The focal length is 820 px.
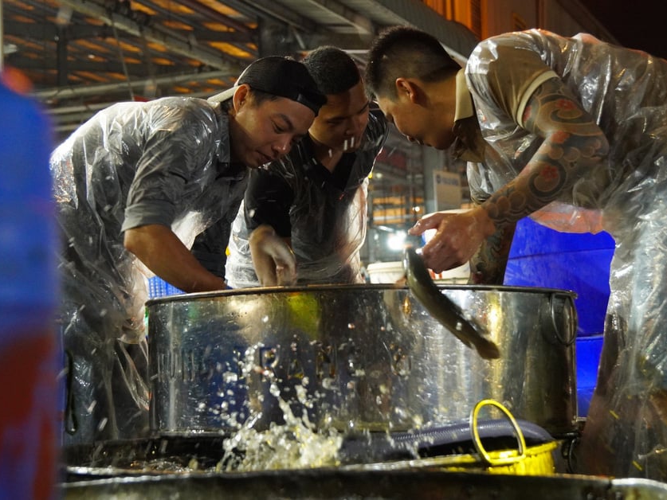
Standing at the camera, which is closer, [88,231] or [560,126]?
[560,126]

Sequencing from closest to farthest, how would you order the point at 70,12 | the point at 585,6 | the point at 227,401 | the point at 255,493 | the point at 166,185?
the point at 255,493, the point at 227,401, the point at 166,185, the point at 70,12, the point at 585,6

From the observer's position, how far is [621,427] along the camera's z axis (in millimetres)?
2304

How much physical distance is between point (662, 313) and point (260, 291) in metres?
1.11

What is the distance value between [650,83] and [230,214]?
5.42ft

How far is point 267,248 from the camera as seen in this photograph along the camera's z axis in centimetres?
340

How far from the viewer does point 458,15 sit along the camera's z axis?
27.8ft

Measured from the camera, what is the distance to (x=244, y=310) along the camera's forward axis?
1.96 m

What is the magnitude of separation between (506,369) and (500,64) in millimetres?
844

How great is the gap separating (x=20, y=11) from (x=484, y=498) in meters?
6.14

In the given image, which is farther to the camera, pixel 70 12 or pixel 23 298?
pixel 70 12

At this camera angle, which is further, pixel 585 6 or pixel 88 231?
pixel 585 6

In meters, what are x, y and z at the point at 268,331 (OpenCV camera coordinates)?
(-0.15, 0.19, 1.93)

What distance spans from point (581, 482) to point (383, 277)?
18.0 ft

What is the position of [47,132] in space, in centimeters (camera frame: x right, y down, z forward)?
(-23, -9, 64)

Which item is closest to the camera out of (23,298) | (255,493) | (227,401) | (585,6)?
(23,298)

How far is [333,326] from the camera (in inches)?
74.6

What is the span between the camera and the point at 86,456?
2022mm

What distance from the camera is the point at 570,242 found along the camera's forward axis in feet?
12.7

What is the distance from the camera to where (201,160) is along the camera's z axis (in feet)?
8.75

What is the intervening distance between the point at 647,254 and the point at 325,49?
1.71m

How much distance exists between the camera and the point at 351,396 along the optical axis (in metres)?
1.88

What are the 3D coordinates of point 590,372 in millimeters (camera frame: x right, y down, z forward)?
(1221, 582, 3973)
